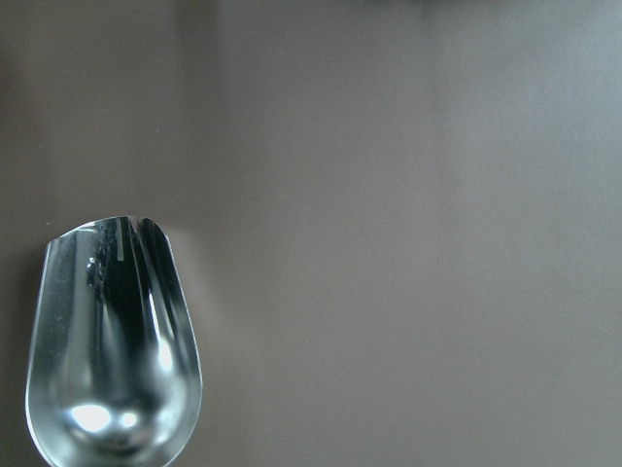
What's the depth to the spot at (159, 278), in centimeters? That's 26.8 centimeters.
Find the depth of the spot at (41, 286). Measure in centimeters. 25.8 centimeters or so.
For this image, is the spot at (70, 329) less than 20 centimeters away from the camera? Nope
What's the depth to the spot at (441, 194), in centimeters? Maybe 28.5 centimeters.
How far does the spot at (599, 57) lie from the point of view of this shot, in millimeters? Approximately 282 millimeters.
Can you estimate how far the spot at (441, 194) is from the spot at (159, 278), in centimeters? About 18.1 centimeters apart.
